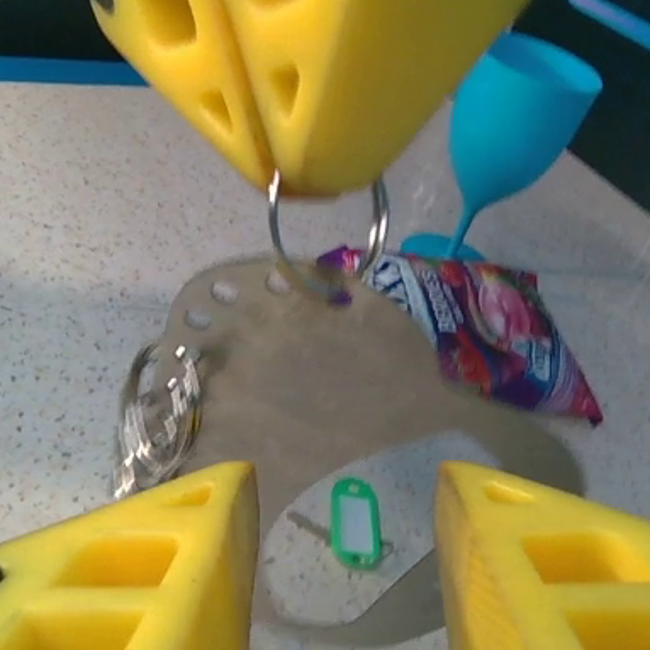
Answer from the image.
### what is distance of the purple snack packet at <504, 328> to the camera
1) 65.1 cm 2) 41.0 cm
2)

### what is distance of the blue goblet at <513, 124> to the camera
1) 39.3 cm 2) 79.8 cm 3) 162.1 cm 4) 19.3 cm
1)

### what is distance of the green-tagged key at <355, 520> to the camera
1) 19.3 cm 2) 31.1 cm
2)

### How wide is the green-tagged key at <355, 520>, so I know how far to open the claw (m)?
0.023 m

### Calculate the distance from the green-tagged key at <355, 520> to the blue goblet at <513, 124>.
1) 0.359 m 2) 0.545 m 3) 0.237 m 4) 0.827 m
3)

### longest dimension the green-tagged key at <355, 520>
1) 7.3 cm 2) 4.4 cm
2)

